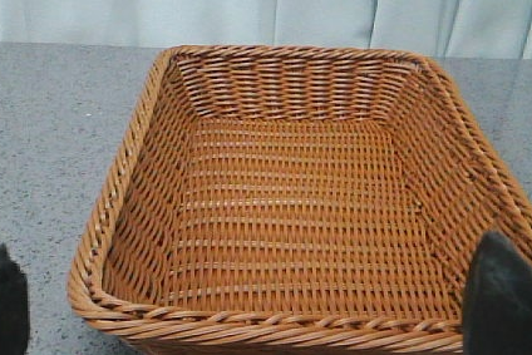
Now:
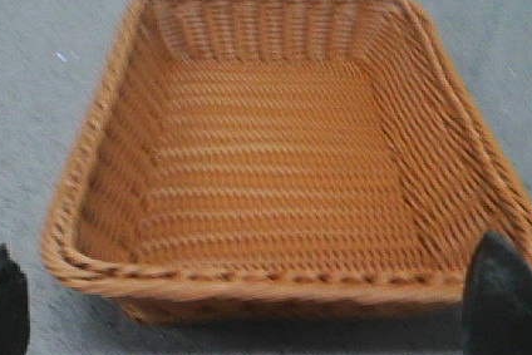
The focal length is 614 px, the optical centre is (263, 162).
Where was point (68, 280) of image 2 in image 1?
[94, 321]
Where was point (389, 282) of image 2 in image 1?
[424, 331]
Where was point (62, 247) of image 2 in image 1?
[89, 288]
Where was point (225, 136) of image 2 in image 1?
[249, 190]
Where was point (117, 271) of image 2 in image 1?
[144, 313]
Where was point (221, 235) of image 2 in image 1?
[247, 286]
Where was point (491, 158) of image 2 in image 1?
[521, 210]
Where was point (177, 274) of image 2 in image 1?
[205, 317]
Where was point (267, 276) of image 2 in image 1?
[297, 322]
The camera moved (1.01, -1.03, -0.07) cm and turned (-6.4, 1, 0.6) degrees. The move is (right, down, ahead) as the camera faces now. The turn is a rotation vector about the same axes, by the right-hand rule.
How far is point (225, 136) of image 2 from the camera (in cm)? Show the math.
In image 1: (249, 190)
Lens distortion: small
With the camera's turn undone = (249, 190) rotated by (6.4, -1, -0.6) degrees = (238, 122)
Disparity in y = 122 − 136 = -14 px
Pixels from centre = 122 − 162 = -40 px
Depth = (focal length × move down − pixels from centre × move ahead) ÷ disparity = (614 × (-1.03) − (-40) × (-0.07)) ÷ (-14) = (-632.42 − 2.8) ÷ (-14) = -635.22 ÷ (-14) = 45.4 cm
